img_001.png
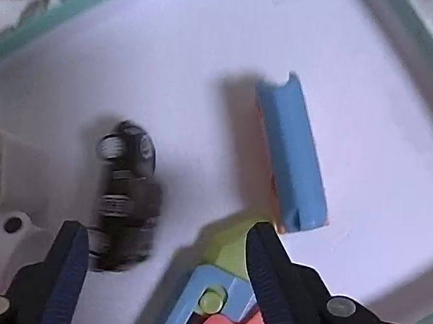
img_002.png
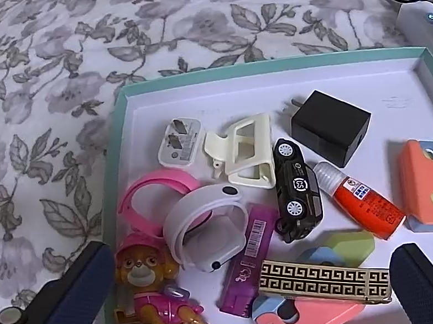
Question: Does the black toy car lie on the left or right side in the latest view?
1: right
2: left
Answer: 1

